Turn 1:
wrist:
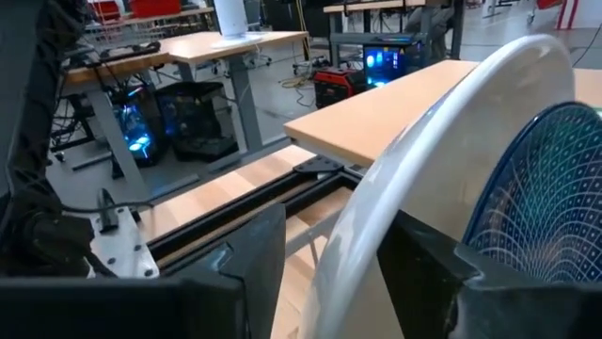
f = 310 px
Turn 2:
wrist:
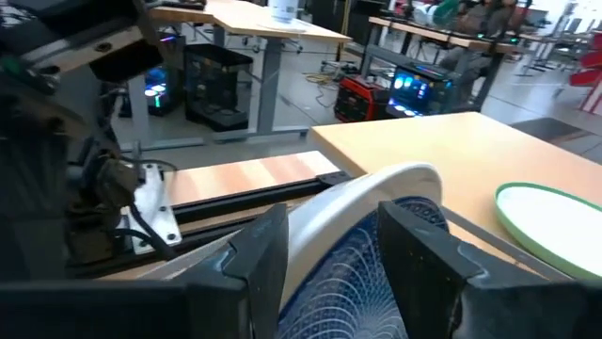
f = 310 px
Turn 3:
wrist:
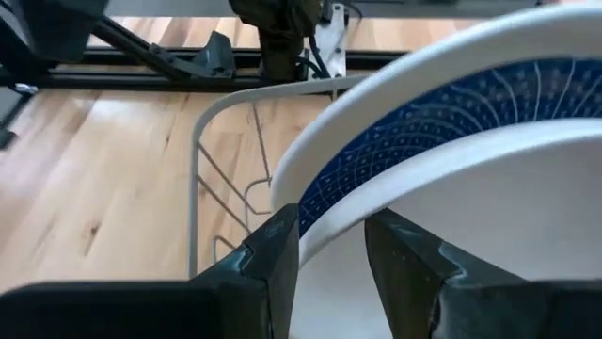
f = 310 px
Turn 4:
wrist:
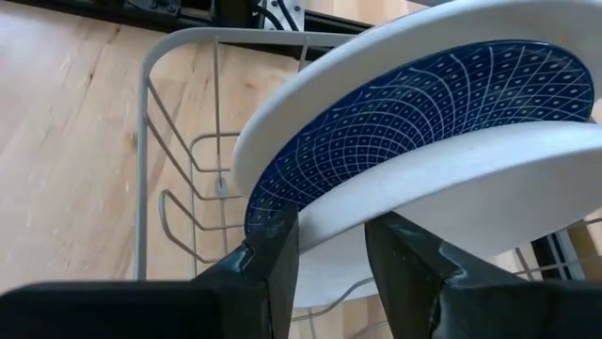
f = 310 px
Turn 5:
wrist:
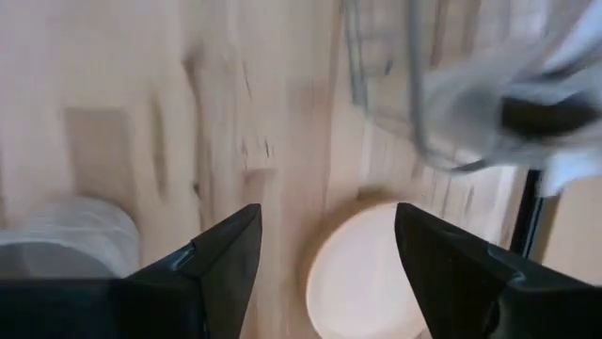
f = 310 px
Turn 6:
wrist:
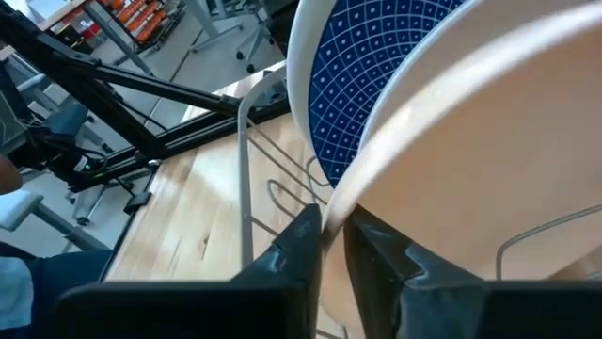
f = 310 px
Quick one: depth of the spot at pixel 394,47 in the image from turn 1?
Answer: 2459 millimetres
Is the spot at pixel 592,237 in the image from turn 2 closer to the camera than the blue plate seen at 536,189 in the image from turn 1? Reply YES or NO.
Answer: NO
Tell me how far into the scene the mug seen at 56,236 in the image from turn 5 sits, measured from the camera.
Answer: 177 millimetres
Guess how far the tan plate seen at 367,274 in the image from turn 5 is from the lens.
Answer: 348 millimetres
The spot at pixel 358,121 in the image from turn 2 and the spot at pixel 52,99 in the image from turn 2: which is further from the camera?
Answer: The spot at pixel 358,121 in the image from turn 2
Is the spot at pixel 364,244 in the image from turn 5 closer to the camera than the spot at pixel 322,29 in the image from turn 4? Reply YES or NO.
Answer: YES
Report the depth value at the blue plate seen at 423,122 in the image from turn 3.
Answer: 126 millimetres
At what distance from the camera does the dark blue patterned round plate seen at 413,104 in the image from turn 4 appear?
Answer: 129 millimetres
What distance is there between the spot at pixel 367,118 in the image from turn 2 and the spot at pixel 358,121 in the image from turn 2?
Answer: 83 millimetres
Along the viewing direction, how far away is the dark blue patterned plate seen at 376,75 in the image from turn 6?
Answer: 182 millimetres
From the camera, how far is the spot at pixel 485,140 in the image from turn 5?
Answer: 190 millimetres
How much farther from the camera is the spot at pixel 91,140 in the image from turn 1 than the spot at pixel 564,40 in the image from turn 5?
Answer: 2380 millimetres
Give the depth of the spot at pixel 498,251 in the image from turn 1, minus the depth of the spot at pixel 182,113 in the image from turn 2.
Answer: -2093 millimetres
